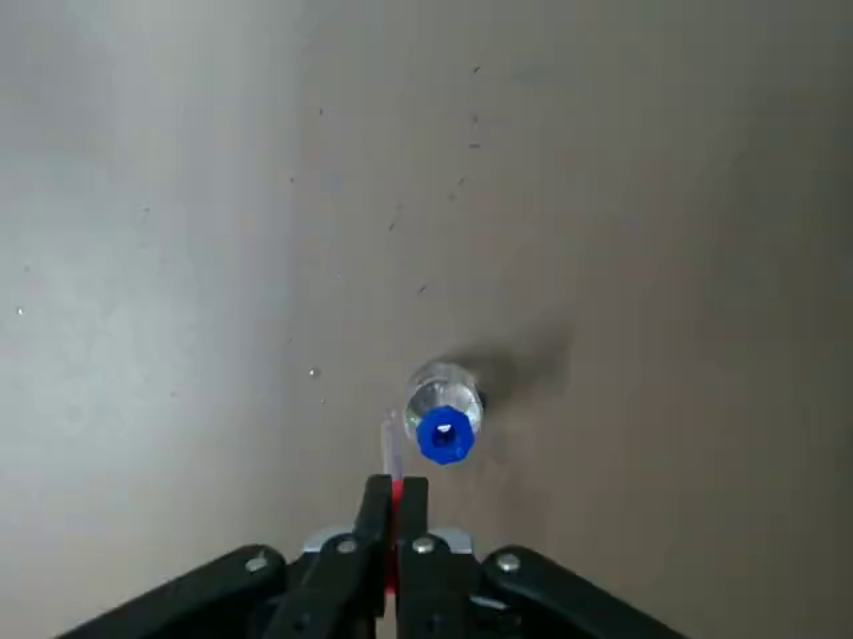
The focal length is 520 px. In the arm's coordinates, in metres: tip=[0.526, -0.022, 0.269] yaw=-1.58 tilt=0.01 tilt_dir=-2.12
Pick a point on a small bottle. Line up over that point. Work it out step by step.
Small bottle: pixel (443, 416)
Where the gripper would land: (415, 349)
Gap right in the picture ≈ 0.018 m
Gap up in the picture ≈ -0.023 m
Picture right, in the arm's axes = (cos(yaw), sin(yaw)) = (cos(-1.58), sin(-1.58)) = (-0.009, -1.000)
Picture up, in the arm's axes = (-sin(yaw), cos(yaw)) = (1.000, -0.009)
Move = gap right · picture right + gap up · picture up = 0.018 · (-0.009, -1.000) + (-0.023) · (1.000, -0.009) = (-0.023, -0.018) m
Goal = tip + move = (0.526, -0.022) + (-0.023, -0.018) = (0.503, -0.040) m
Distance to move = √((-0.023)² + (-0.018)²) = 0.029 m
Lined up already (within 0.02 m)? 0.029 ≥ 0.02, so no
